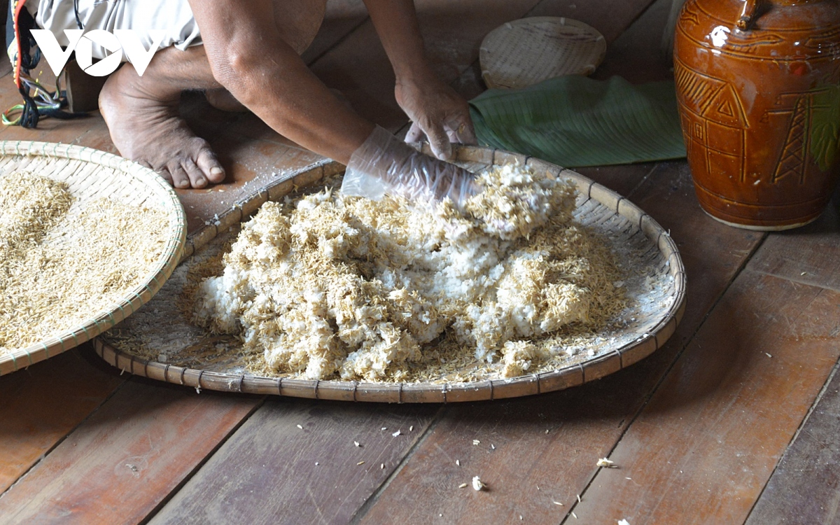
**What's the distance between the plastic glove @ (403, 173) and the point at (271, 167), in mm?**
Around 434 mm.

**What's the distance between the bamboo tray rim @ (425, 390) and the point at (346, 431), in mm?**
Around 119 mm.

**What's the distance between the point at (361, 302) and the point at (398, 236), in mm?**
Around 154 mm.

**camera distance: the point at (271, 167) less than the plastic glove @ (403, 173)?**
no

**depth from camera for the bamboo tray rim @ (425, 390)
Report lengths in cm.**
I'd estimate 140.0 cm.

